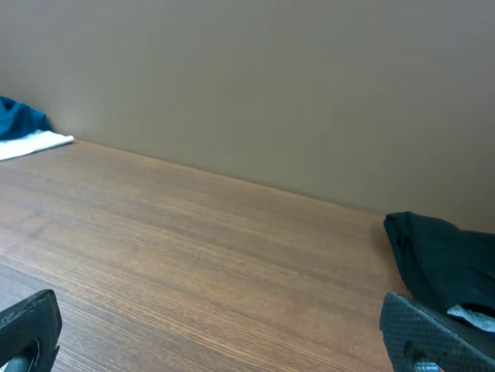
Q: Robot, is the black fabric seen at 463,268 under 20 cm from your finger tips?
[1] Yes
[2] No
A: 2
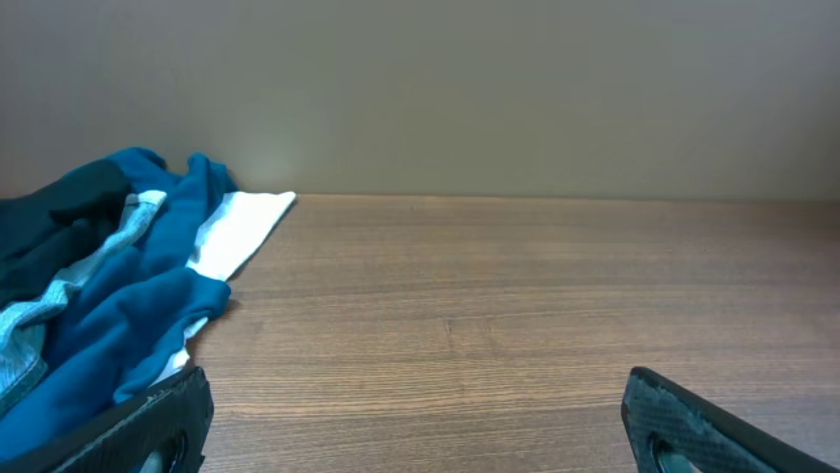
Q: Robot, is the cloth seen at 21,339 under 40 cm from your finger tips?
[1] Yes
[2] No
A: 1
